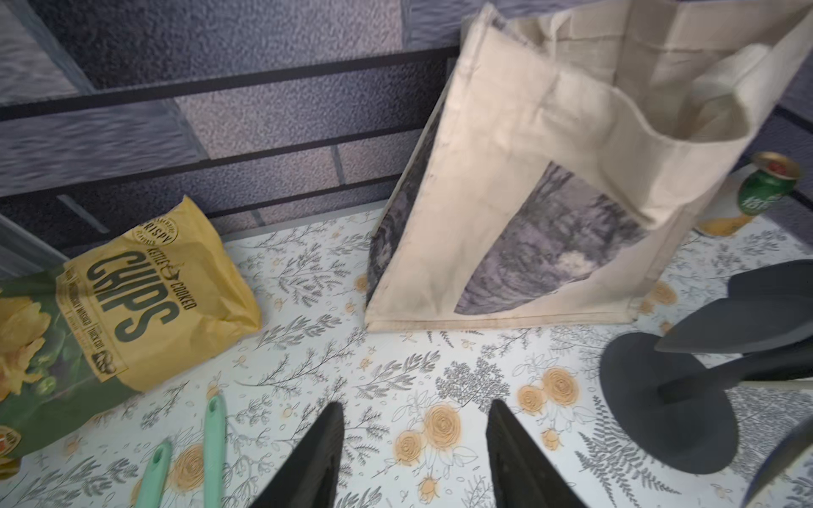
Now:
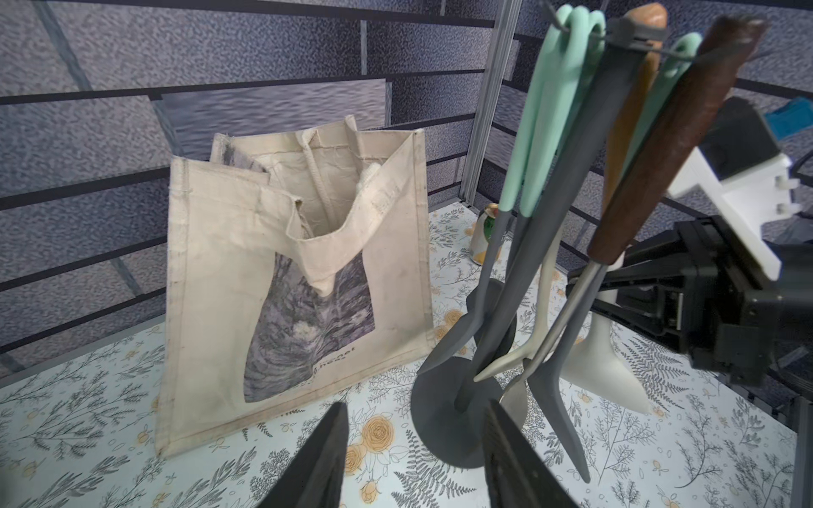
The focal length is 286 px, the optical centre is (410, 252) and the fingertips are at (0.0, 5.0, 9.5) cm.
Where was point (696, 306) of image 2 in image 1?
out of view
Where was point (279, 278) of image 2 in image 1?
[542, 194]
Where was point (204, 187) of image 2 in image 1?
[492, 66]
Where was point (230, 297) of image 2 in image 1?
[466, 204]
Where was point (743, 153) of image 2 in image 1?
out of view
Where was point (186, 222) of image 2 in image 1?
[460, 108]
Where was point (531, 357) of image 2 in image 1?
out of view
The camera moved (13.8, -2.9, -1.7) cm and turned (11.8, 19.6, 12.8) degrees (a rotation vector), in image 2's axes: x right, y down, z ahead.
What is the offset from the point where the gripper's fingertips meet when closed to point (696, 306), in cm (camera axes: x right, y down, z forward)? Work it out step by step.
Same point in image 1: out of view, so can't triangulate
Depth by eye ~ 18.1 cm
Right of the camera ~ 18.2 cm
Down from the camera ~ 3.2 cm
Offset = (right, down, depth) - fingertips = (18.2, 3.2, 18.1) - (0.0, 5.0, 9.5) = (18.2, -1.8, 8.6) cm
Between the fingers? no
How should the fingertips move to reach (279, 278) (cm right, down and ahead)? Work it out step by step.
Same point in image 1: (542, 194)
Lens distortion: small
Without the rotation = (542, 194) rotated by (-11.8, -19.6, -12.8) degrees = (427, 242)
Shift in x = 427 - 279 = 148 px
Pixels from centre = 427 - 410 = 17 px
Depth = (focal length * move right - pixels from centre * move ahead) / shift = (286 * 13.8 - 17 * (-1.7)) / 148 = (3946.8 - (-28.9)) / 148 = 3975.7 / 148 = 26.9 cm
Right of the camera ~ -12.4 cm
Down from the camera ~ 2.3 cm
Offset = (right, down, depth) - fingertips = (-12.4, 2.3, 26.9) - (0.0, 5.0, 9.5) = (-12.4, -2.7, 17.4) cm
Between the fingers? no
